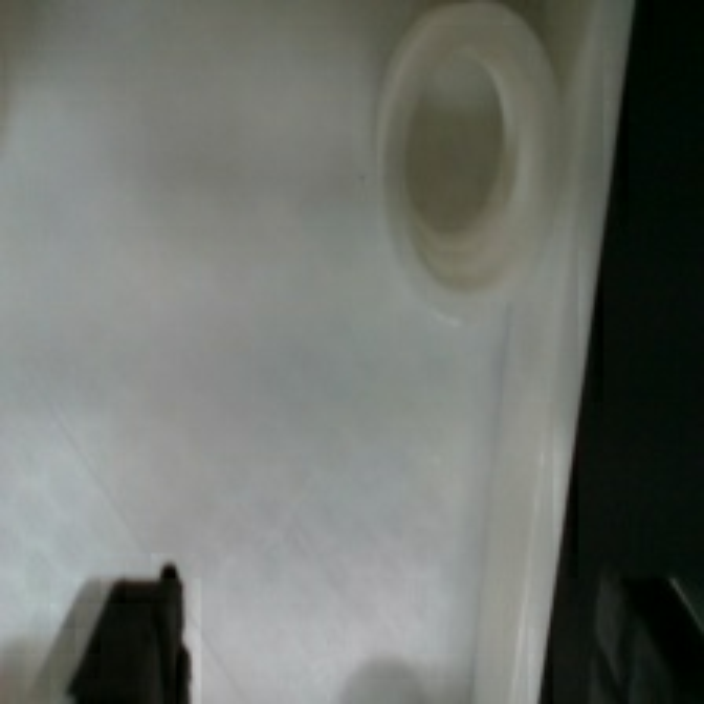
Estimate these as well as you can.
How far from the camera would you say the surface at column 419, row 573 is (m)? 0.139
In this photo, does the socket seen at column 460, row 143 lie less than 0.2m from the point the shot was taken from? yes
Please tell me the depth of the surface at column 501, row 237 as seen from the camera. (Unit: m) 0.121
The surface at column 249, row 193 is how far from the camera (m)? 0.117
